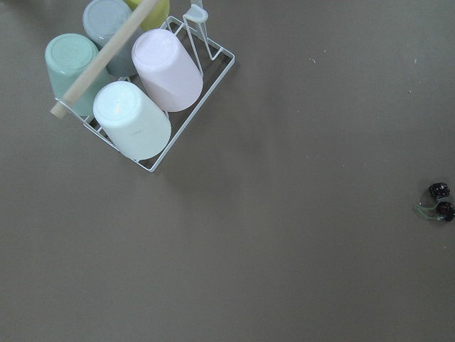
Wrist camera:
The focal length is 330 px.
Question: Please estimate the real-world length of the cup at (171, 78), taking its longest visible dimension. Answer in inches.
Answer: My estimate is 3.9 in.

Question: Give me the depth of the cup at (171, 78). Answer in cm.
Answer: Close to 38.0 cm.

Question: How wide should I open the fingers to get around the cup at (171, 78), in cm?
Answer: I'd estimate 6.3 cm.

